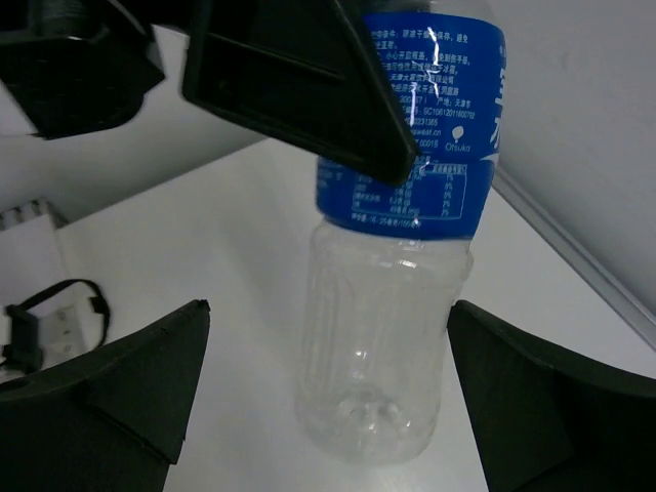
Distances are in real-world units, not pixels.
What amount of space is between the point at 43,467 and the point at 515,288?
0.637m

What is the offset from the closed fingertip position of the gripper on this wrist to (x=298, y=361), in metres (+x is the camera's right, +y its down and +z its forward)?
(-0.049, 0.133, 0.415)

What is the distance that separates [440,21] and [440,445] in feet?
1.670

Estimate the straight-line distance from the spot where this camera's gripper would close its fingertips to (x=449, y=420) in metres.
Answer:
0.450

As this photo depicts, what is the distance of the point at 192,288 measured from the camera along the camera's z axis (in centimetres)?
62.4

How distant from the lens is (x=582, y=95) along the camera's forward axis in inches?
22.43

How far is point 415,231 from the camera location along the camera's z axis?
138mm

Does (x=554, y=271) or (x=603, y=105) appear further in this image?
(x=554, y=271)

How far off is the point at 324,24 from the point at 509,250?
1.973ft

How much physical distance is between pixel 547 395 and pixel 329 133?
0.093 metres

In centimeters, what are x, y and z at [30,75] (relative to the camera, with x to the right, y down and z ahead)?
(-15.1, -8.7, 19.7)

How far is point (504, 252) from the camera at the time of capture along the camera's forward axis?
645mm

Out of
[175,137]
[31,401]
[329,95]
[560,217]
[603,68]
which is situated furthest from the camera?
[175,137]

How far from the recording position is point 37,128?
0.732 ft

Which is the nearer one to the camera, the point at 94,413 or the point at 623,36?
the point at 94,413

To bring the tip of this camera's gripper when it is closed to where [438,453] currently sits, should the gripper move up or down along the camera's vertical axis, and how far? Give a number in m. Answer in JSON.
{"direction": "down", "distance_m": 0.233}

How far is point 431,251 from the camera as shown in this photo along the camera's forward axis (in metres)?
0.150

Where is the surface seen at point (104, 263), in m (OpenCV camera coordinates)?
(-0.375, 0.021, 0.649)

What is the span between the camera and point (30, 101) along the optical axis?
20.8 cm

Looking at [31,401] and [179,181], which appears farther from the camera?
[179,181]

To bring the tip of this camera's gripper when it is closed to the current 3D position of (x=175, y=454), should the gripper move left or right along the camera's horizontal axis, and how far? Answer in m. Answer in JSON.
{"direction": "left", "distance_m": 0.044}

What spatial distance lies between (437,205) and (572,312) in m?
0.568

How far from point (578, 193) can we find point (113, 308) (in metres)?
0.753

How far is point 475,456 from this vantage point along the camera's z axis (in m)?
0.501

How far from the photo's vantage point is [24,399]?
64 millimetres

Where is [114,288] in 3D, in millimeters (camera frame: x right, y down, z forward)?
(-346, 59, 626)

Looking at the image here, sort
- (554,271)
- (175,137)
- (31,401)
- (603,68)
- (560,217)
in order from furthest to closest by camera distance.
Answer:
(175,137) > (560,217) > (554,271) > (603,68) > (31,401)
